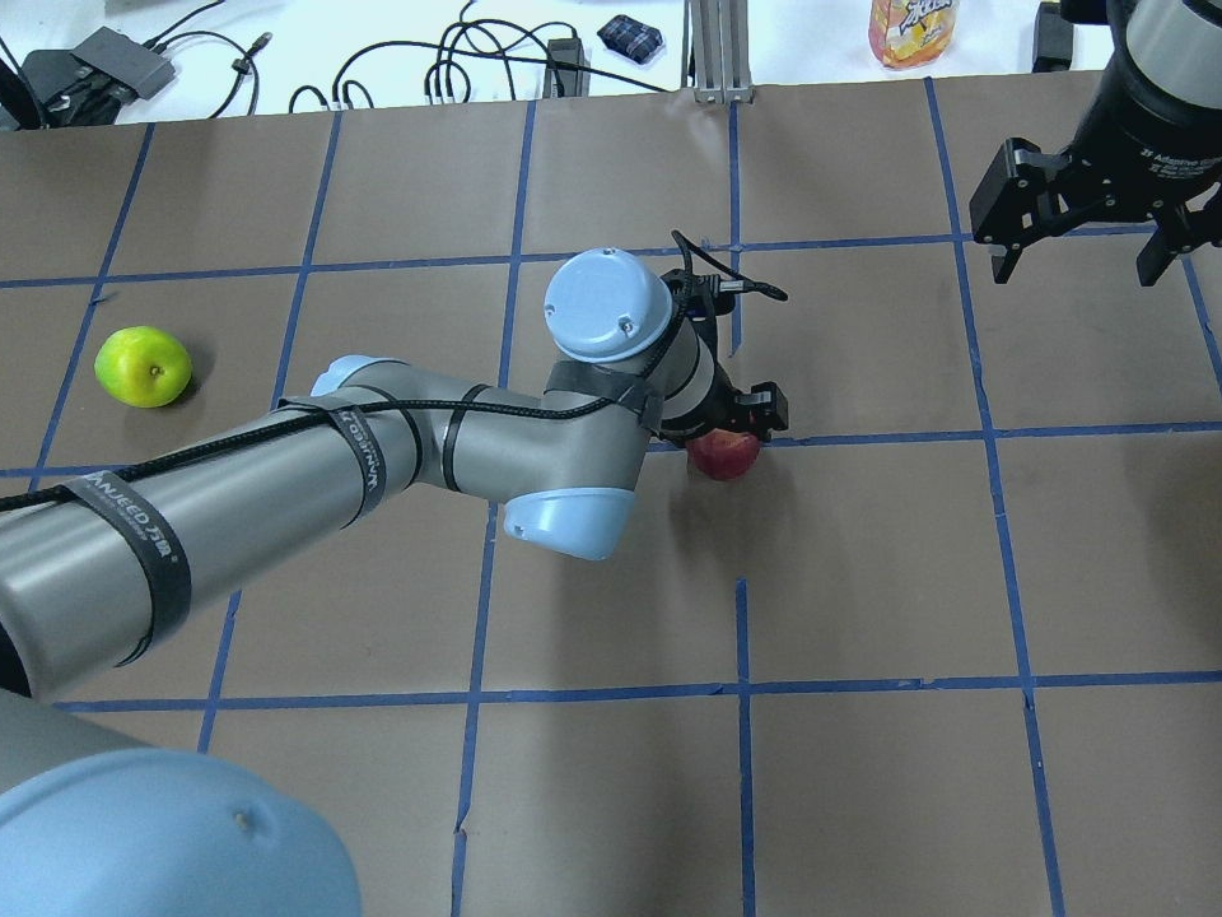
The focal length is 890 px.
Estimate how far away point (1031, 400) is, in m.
0.884
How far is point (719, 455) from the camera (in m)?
0.825
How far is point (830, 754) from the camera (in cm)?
75.7
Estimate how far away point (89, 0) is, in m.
1.322
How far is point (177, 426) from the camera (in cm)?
93.0
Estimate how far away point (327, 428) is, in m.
0.492
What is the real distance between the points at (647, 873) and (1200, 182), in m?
0.629
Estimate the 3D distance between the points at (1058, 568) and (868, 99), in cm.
59.1
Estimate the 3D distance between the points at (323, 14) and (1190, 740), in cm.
142.4
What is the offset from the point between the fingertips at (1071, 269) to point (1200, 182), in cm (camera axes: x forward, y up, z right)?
-12.8, 1.5, 1.3
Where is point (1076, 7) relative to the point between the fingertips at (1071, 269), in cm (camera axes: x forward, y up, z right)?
-10.0, 11.5, -3.7
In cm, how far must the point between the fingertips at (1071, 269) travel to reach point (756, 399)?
27.5
